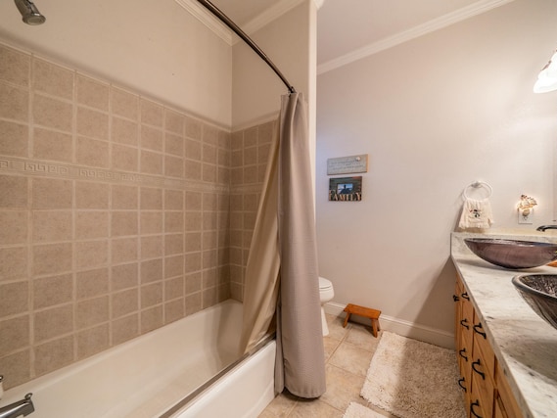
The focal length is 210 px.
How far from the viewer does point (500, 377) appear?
24.5 inches

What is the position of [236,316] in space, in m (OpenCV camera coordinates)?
(-0.33, 0.81, 1.57)

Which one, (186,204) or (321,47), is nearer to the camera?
(186,204)

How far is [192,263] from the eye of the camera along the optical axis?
1.43 metres

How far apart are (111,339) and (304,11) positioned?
224 centimetres

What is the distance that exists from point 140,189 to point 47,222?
0.41 meters

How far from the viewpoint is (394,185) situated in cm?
187

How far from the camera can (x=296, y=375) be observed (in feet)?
3.69

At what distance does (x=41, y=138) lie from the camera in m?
0.83

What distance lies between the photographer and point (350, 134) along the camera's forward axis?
204 cm

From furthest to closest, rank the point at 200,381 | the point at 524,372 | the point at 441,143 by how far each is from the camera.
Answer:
the point at 441,143
the point at 200,381
the point at 524,372

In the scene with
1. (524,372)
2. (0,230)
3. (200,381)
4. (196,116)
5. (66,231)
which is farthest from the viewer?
(196,116)

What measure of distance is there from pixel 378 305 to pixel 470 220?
3.21 ft

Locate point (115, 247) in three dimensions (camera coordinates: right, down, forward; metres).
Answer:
(-0.86, 0.20, 1.05)

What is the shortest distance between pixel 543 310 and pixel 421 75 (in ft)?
6.32

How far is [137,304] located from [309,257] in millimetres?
1008

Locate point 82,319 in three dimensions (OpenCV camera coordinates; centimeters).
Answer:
(-94, 53, 94)

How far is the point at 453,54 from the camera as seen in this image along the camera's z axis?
169cm

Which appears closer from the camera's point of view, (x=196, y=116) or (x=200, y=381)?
(x=200, y=381)

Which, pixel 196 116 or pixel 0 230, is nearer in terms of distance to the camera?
pixel 0 230

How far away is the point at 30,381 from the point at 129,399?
0.43m

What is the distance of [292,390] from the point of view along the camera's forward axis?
1.14m

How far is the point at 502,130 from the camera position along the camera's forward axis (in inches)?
61.2
